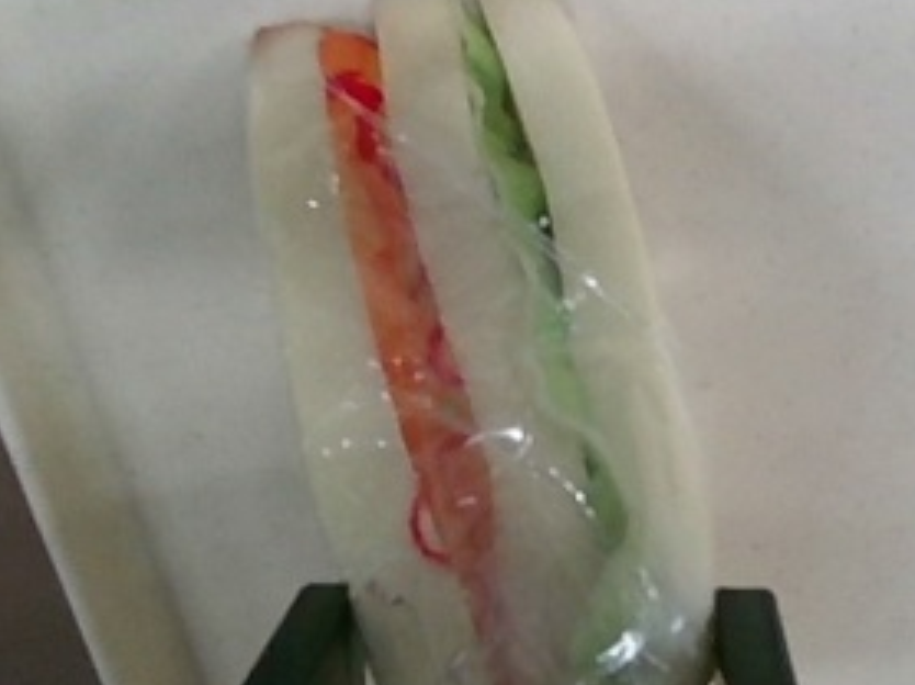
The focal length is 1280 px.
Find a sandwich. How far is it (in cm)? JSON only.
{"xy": [485, 419], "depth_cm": 15.2}
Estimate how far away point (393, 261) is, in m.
0.161
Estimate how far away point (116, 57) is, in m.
0.197
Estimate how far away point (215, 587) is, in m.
0.227
